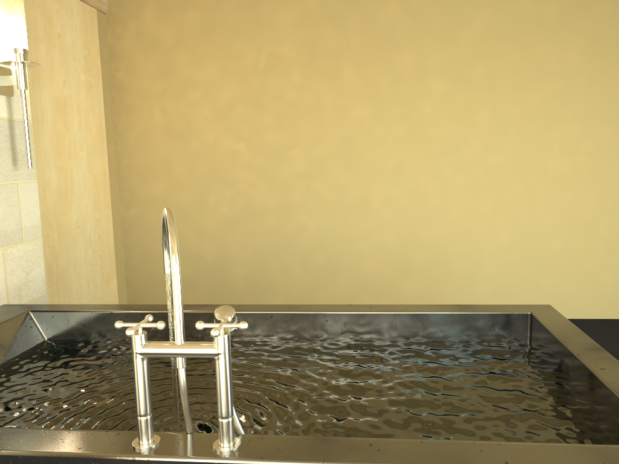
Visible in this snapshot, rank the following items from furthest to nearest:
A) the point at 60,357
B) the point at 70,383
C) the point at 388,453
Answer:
the point at 60,357, the point at 70,383, the point at 388,453

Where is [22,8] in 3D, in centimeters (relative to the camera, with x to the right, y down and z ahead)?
(-135, -102, 252)

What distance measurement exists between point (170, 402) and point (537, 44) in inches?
146

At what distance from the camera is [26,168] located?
108 inches

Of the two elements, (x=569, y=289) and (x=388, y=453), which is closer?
(x=388, y=453)

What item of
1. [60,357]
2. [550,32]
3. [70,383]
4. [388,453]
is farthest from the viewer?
[550,32]

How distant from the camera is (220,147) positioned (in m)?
4.34

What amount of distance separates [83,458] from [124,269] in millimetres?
3710

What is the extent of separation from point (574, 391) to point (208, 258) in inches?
134

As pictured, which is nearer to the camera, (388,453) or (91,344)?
(388,453)

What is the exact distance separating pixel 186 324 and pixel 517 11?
3409 mm

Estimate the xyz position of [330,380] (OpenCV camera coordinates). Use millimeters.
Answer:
(65, 473, 1618)

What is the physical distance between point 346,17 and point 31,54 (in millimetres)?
2214

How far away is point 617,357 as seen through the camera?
11.1 ft

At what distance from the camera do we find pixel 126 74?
4.36 m

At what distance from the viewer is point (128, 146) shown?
4.43 metres

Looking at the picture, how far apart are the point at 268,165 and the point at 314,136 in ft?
1.42

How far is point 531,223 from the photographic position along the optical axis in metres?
4.14

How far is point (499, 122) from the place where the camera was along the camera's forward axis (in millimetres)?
4076

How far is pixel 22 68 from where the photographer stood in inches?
100

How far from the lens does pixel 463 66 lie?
4.05 m

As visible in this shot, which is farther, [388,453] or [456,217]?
[456,217]

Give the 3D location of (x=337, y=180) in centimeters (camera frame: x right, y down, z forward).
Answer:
(22, -35, 427)
